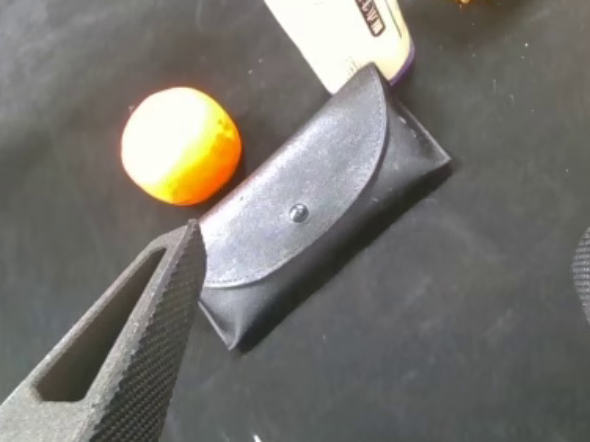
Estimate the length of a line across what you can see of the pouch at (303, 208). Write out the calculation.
Physical size ≈ 6.7 cm
Endpoints: (264, 163), (342, 253)
Apparent size = √((342 - 264)² + (253 - 163)²) = 119 px
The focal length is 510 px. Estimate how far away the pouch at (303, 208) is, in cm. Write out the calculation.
Depth = focal length · physical size / apparent size = 510 · 6.7 / 119 = 28.7 cm
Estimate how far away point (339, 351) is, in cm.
26.5
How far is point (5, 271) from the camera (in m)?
0.413
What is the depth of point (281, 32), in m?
0.378
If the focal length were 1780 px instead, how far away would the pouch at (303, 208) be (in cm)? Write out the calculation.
Depth = focal length · physical size / apparent size = 1780 · 6.7 / 119 = 100.2 cm
